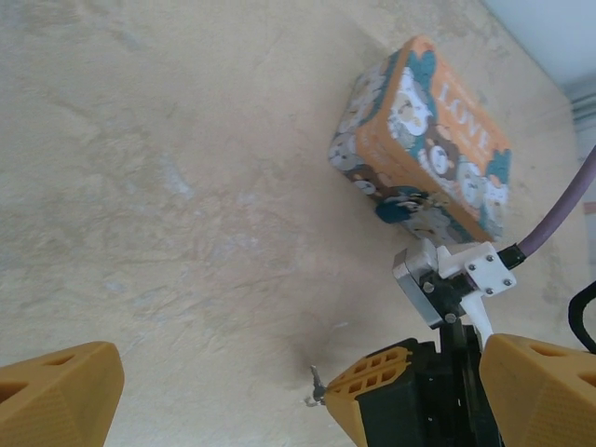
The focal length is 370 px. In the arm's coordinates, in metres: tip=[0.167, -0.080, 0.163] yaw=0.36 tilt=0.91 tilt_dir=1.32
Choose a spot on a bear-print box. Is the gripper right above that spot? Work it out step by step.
Bear-print box: pixel (414, 139)
Where the gripper would land: (146, 333)
Offset right in the image: about 0.171 m
Offset up in the image: about 0.146 m
Image right, in the arm's axes = (cos(yaw), sin(yaw)) = (cos(0.36), sin(0.36)) = (0.936, 0.352)
Image up, in the arm's axes = (-sin(yaw), cos(yaw)) = (-0.352, 0.936)
Move = offset right * image right + offset up * image up = 0.171 * (0.936, 0.352) + 0.146 * (-0.352, 0.936) = (0.109, 0.197) m
Target = tip + move = (0.167, -0.080) + (0.109, 0.197) = (0.276, 0.117) m
Distance to move = sqrt(0.109^2 + 0.197^2) = 0.225 m
Lined up (within 0.02 m)? 0.225 >= 0.02, so no
